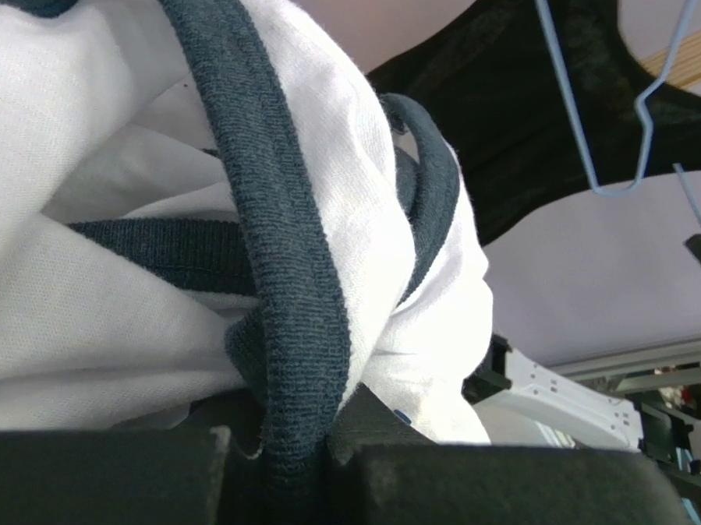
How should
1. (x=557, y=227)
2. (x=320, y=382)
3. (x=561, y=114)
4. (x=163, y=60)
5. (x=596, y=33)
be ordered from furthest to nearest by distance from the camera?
(x=557, y=227) > (x=561, y=114) > (x=596, y=33) > (x=163, y=60) > (x=320, y=382)

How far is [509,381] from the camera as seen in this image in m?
0.58

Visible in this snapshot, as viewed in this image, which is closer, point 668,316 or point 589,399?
point 589,399

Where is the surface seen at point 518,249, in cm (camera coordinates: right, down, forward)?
(27.2, -2.1, 86.0)

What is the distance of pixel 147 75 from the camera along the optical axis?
0.309ft

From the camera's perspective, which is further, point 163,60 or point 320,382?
point 163,60

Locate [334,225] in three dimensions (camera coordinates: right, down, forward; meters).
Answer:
(-0.003, -0.006, 0.087)

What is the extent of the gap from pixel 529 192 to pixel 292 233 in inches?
22.10

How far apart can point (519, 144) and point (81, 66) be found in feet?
1.78

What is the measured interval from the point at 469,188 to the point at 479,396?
24.1 centimetres

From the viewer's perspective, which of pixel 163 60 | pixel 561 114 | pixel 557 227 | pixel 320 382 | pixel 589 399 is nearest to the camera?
pixel 320 382

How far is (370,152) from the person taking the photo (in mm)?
95

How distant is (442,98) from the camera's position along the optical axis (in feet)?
1.85

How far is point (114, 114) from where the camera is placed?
91mm

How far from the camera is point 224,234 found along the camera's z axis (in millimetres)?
103

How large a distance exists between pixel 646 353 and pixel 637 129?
0.47m

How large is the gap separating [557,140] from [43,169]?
55.1 cm

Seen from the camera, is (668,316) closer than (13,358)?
No

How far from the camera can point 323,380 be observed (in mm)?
73

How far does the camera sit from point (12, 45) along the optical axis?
80mm

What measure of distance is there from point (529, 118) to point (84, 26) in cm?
52.6

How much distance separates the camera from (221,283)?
103 millimetres

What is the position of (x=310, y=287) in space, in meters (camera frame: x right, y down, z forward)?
(-0.006, 0.004, 0.075)
